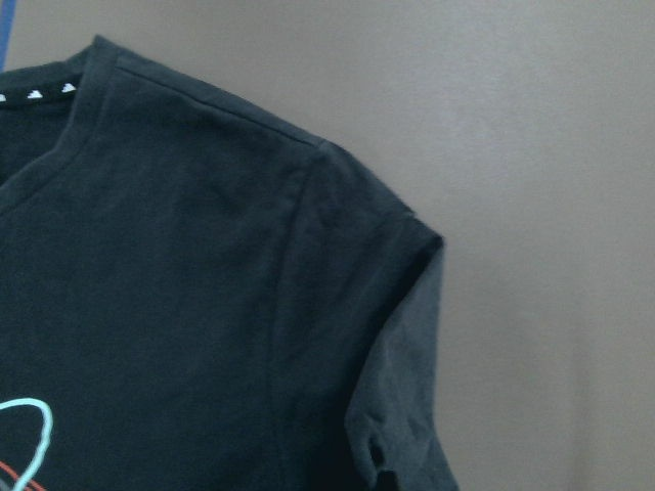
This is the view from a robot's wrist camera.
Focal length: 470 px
Question: How far away does the surface at x=487, y=241 sit from the point where this was shot?
A. 97 cm
B. 61 cm
C. 24 cm
D. 38 cm
Answer: C.

Question: please estimate depth for the surface at x=218, y=71
A. 27 cm
B. 17 cm
Answer: A.

Question: How far back from the lens is the surface at x=538, y=389?
A. 23 cm
B. 10 cm
C. 15 cm
Answer: A.

Question: Report the depth value at the surface at x=267, y=254.
A. 47 cm
B. 25 cm
Answer: B.

Question: Please determine how far apart the surface at x=5, y=82 and the surface at x=487, y=241 are.
A. 84 cm
B. 49 cm
C. 29 cm
Answer: C.

Question: How far into the scene is the surface at x=183, y=251, counting from the camera?
A. 9 cm
B. 15 cm
C. 42 cm
D. 25 cm
Answer: D.

Question: Distance, the surface at x=267, y=254 to the surface at x=397, y=280?
A. 4 cm
B. 7 cm
Answer: B.

